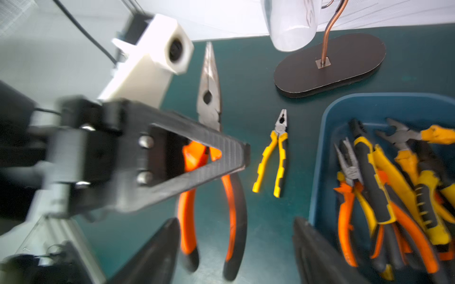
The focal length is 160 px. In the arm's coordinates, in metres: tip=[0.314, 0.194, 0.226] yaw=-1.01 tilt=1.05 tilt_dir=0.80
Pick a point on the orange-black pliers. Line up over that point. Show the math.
Orange-black pliers: pixel (196, 151)
Where the gripper would land: (284, 238)
Error right in the image ≈ -0.029 m
Error up in the image ≈ 0.049 m
Image right, in the arm's axes = (cos(yaw), sin(yaw)) = (cos(-1.01), sin(-1.01)) = (0.532, -0.847)
Image up, in the arm's axes = (-sin(yaw), cos(yaw)) = (0.847, 0.532)
Move = error right * image right + error up * image up = -0.029 * (0.532, -0.847) + 0.049 * (0.847, 0.532) = (0.026, 0.051) m
Target = tip + move = (0.314, 0.194) + (0.026, 0.051) = (0.340, 0.245) m
Distance to move = sqrt(0.026^2 + 0.051^2) = 0.057 m
Lined up before moving (within 0.02 m)? 0.057 >= 0.02, so no
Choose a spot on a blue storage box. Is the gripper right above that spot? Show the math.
Blue storage box: pixel (420, 110)
Where the gripper would land: (284, 238)
Error right in the image ≈ 0.227 m
Error up in the image ≈ 0.155 m
Image right, in the arm's axes = (cos(yaw), sin(yaw)) = (cos(-1.01), sin(-1.01)) = (0.532, -0.847)
Image up, in the arm's axes = (-sin(yaw), cos(yaw)) = (0.847, 0.532)
Move = error right * image right + error up * image up = 0.227 * (0.532, -0.847) + 0.155 * (0.847, 0.532) = (0.252, -0.110) m
Target = tip + move = (0.314, 0.194) + (0.252, -0.110) = (0.566, 0.084) m
Distance to move = sqrt(0.252^2 + (-0.110)^2) = 0.275 m
Lined up (within 0.02 m)? 0.275 >= 0.02, so no
